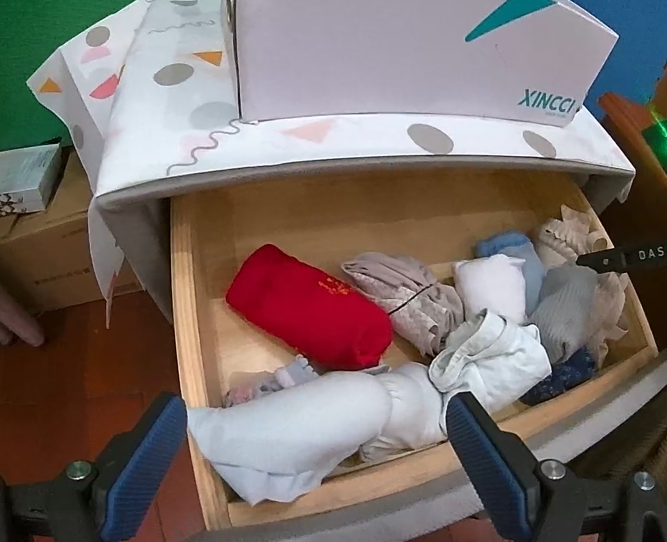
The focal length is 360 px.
Point to a long pale blue-white roll, then give the depth in mm.
(292, 427), 169mm
What is the direct line distance between the point at (217, 308) and the point at (68, 401)? Measure in mm.
About 471mm.
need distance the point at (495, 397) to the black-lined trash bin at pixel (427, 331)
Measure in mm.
No black-lined trash bin in this image.
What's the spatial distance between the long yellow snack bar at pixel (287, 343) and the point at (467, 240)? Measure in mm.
Not in frame.
